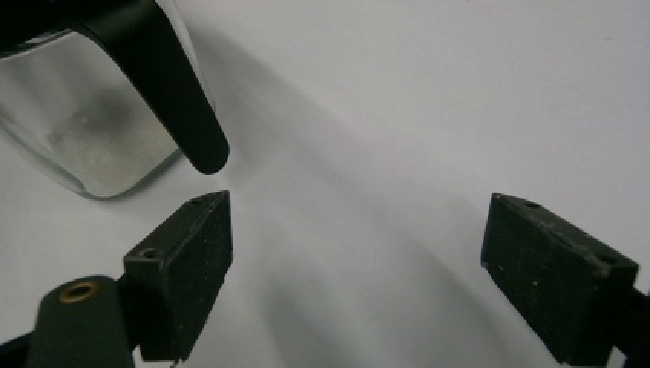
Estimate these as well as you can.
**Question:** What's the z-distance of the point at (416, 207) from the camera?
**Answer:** 0.13 meters

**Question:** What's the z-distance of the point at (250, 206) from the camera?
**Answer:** 0.13 meters

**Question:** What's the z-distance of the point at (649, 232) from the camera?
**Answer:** 0.12 meters

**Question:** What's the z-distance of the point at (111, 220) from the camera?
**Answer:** 0.13 meters

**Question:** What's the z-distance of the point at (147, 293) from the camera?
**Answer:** 0.06 meters

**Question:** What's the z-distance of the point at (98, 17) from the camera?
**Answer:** 0.08 meters

